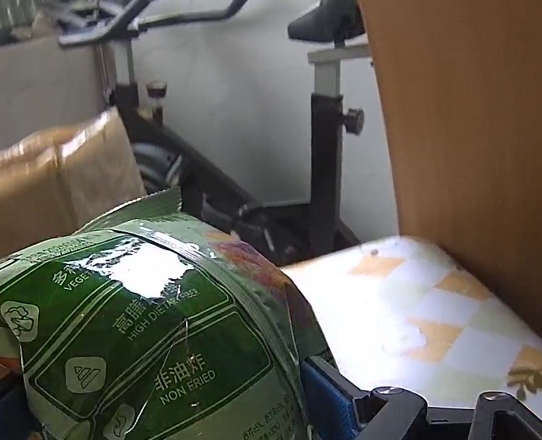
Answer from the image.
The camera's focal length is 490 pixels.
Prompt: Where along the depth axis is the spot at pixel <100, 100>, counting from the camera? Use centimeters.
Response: 161.1 centimeters

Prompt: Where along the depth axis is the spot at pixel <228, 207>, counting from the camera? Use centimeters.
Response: 103.2 centimeters

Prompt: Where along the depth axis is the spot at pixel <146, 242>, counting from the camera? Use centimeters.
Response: 11.3 centimeters

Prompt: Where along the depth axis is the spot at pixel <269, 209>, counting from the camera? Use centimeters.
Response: 113.1 centimeters

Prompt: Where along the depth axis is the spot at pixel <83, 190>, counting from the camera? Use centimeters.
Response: 26.9 centimeters

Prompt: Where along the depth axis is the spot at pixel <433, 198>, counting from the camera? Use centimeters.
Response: 58.1 centimeters

